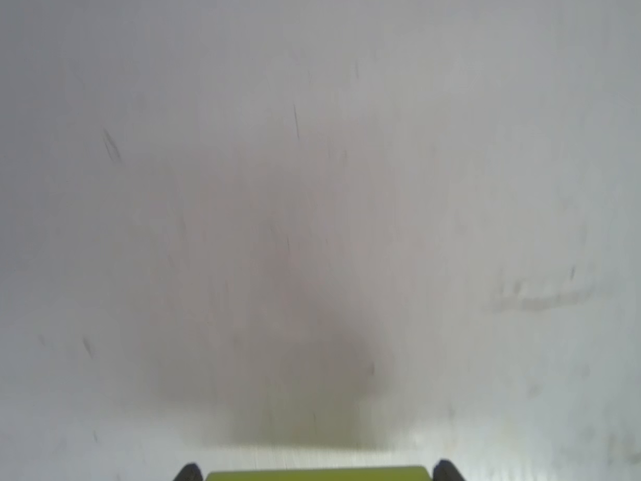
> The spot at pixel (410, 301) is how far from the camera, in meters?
Roughly 0.115 meters.
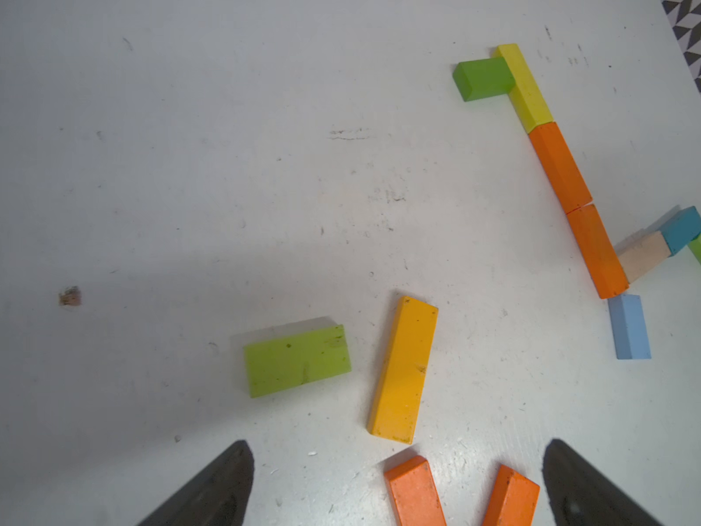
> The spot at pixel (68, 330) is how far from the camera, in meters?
Roughly 0.175 meters.
